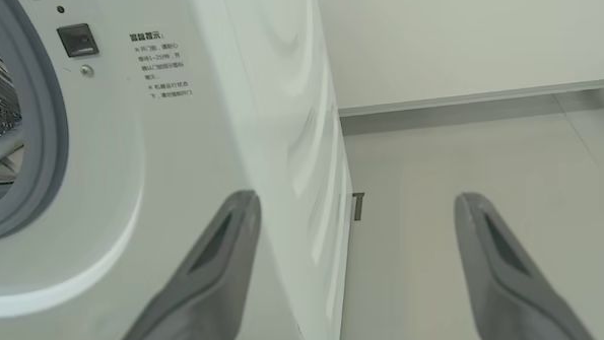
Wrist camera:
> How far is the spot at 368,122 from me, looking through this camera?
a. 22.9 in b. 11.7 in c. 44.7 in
c. 44.7 in
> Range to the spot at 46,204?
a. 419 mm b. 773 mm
a. 419 mm
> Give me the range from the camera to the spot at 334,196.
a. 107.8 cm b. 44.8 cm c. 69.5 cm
c. 69.5 cm
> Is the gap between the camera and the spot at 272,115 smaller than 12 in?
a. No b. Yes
a. No
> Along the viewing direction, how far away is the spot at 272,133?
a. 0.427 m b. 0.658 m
a. 0.427 m
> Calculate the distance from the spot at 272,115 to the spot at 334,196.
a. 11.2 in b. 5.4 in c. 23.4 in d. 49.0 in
a. 11.2 in
